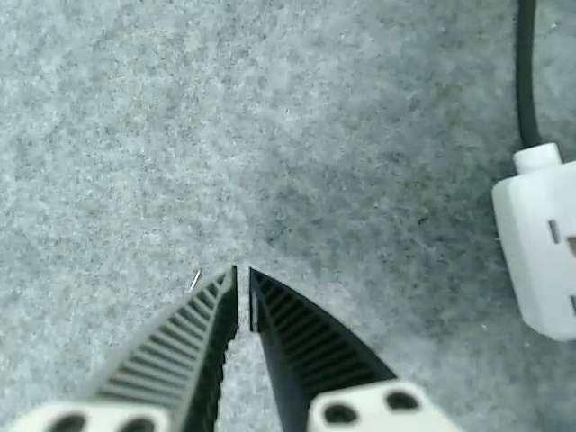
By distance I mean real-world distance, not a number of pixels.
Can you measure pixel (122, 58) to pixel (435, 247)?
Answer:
around 0.126 m
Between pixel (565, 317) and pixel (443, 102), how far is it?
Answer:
around 0.071 m
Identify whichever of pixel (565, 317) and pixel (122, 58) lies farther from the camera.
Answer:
pixel (122, 58)
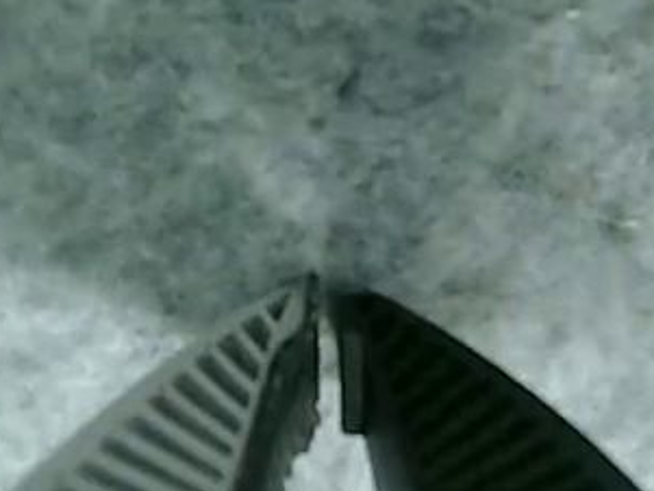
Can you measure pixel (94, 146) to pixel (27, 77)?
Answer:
around 0.009 m
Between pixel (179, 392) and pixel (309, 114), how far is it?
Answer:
around 0.029 m
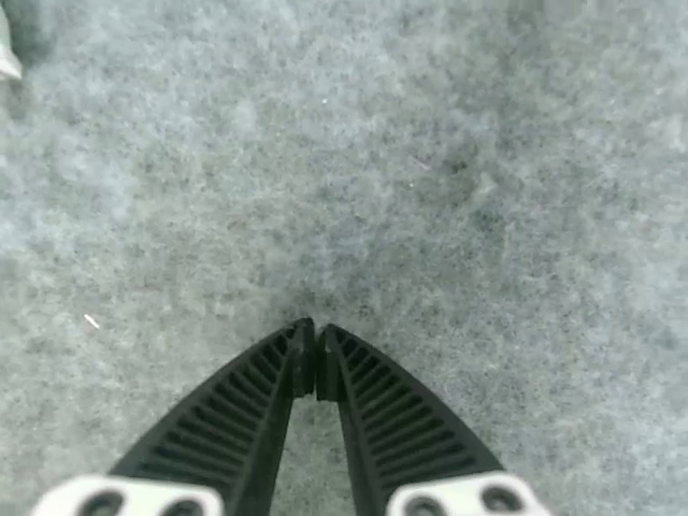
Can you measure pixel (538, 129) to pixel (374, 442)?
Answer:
around 0.089 m
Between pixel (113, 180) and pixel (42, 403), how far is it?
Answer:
around 0.059 m
